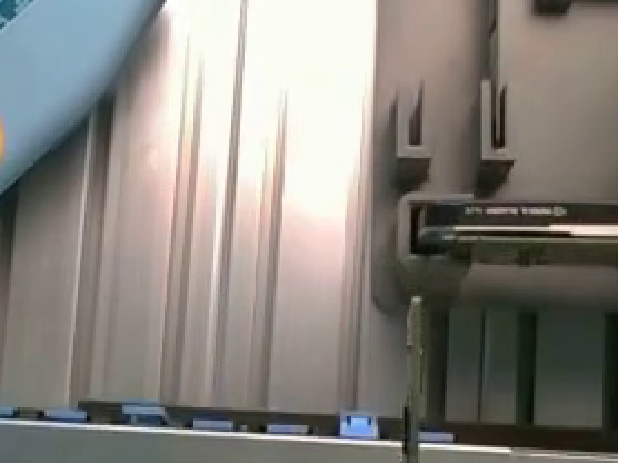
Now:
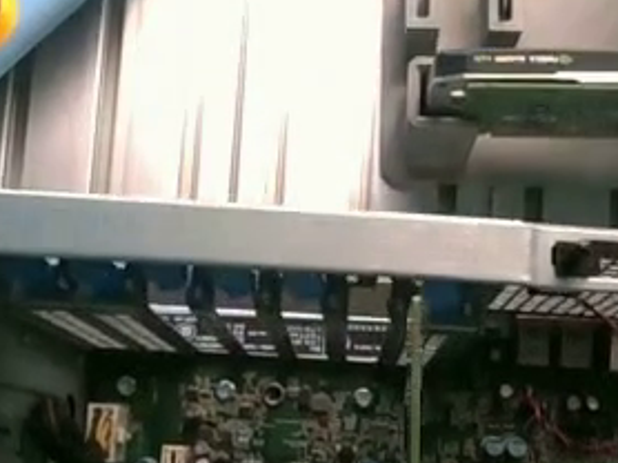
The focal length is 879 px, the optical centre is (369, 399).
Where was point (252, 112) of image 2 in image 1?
[241, 236]
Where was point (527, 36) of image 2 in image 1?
[520, 163]
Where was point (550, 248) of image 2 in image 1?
out of view
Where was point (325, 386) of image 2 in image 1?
out of view
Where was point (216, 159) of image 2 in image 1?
[205, 284]
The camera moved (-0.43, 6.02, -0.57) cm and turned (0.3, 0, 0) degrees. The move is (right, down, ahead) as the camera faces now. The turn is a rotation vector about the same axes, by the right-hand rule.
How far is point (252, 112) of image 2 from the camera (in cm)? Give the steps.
Same point in image 1: (241, 236)
Lens distortion: small
With the camera's turn undone = (241, 236) rotated by (-0.3, 0, 0) degrees = (241, 241)
Shift in y = 241 - 112 = 129 px
Pixels from centre = 241 - 399 = -158 px
Depth = (focal length * move down - pixels from centre * move ahead) / shift = (879 * 6.02 - (-158) * (-0.57)) / 129 = (5291.58 - 90.06) / 129 = 5201.52 / 129 = 40.3 cm
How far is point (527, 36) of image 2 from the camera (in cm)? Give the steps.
Same point in image 1: (520, 163)
Lens distortion: small
With the camera's turn undone = (520, 163) rotated by (-0.3, 0, 0) degrees = (520, 168)
Shift in y = 168 - 36 = 132 px
Pixels from centre = 168 - 399 = -231 px
Depth = (focal length * move down - pixels from centre * move ahead) / shift = (879 * 6.02 - (-231) * (-0.57)) / 132 = (5291.58 - 131.67) / 132 = 5159.91 / 132 = 39.1 cm
